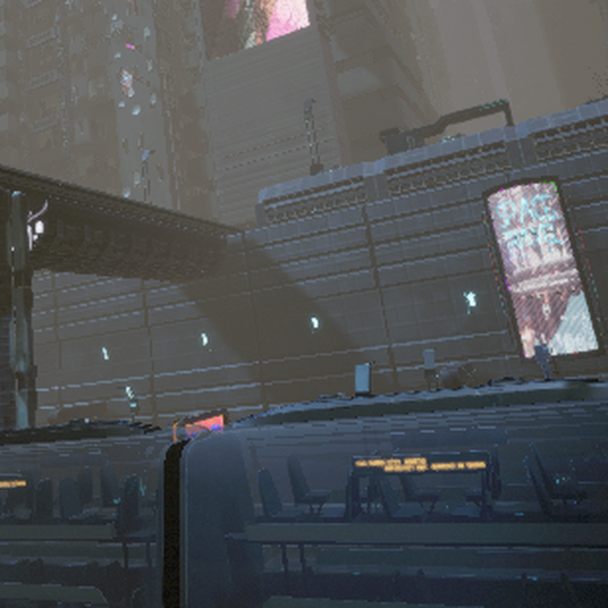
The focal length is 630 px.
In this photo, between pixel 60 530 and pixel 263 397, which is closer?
pixel 60 530

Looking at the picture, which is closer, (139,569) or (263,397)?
(139,569)

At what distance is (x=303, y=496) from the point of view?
12.0 m

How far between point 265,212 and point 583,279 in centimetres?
1358

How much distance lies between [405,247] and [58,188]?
14.5 metres

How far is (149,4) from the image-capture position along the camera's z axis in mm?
47482

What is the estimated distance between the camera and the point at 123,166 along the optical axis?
158ft

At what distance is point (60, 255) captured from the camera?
2063 cm

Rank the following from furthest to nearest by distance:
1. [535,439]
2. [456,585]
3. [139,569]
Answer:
[535,439], [139,569], [456,585]

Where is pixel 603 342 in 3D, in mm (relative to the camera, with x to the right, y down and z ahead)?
(10349, 1080, 24257)

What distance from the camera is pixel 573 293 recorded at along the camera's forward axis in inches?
988

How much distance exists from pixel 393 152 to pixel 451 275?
7.15 meters

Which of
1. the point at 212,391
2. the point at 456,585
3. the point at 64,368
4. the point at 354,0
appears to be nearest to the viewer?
the point at 456,585

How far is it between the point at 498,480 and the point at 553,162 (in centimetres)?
1769

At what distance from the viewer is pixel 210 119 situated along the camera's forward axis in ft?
143

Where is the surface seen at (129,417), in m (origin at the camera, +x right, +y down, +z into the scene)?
(-8.89, 5.49, 32.40)

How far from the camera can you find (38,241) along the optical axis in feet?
63.0

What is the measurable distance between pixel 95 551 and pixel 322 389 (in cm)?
1511

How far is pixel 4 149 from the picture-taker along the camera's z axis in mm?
49025

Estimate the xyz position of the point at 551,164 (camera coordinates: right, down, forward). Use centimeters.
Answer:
(945, -553, 2507)

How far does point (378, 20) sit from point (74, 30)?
2651 centimetres

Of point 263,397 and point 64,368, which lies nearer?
point 263,397

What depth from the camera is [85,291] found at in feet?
110
